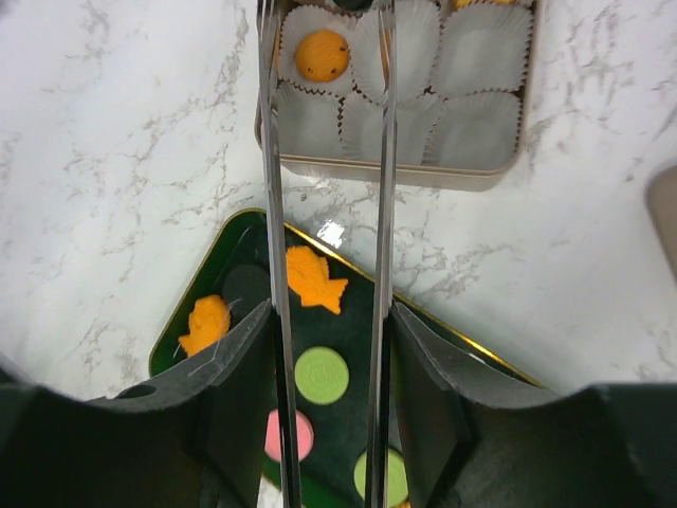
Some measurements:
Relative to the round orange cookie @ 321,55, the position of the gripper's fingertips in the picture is lower.
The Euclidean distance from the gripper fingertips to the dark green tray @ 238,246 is 22 centimeters.
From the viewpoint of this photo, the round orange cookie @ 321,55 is 33 centimeters away.
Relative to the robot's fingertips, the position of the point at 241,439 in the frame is lower.
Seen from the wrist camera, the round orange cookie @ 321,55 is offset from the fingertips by 1 centimeter to the left.
